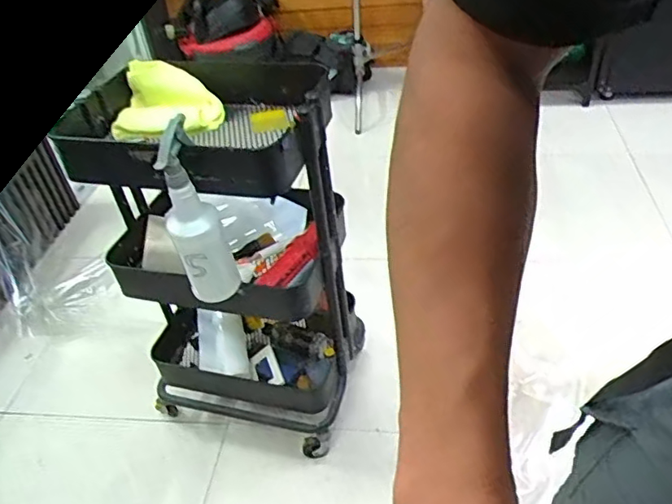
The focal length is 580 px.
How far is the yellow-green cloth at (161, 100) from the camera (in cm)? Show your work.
Endpoints: (116, 118), (225, 118)
Physical size ≈ 20.1 cm
Size in pixels = 225 − 116 = 109 px
Depth = focal length × physical size ÷ size in pixels = 580 × 20.1 ÷ 109 = 107.0 cm
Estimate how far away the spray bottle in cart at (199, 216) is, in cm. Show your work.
Endpoints: (165, 128), (226, 299)
Physical size ≈ 28.4 cm
Size in pixels = √((226 − 165)² + (299 − 128)²) = 182 px
Depth = focal length × physical size ÷ size in pixels = 580 × 28.4 ÷ 182 = 90.5 cm
